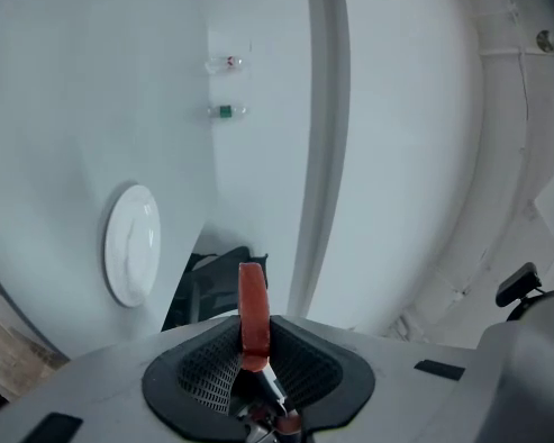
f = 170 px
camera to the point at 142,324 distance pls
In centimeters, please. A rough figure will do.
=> about 17 centimeters
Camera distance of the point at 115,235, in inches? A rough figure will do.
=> about 6 inches
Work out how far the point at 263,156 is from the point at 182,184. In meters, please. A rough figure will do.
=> about 0.64 meters
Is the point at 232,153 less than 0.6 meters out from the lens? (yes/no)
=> no
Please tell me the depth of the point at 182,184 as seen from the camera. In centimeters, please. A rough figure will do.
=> about 40 centimeters
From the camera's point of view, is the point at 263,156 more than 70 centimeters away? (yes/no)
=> yes
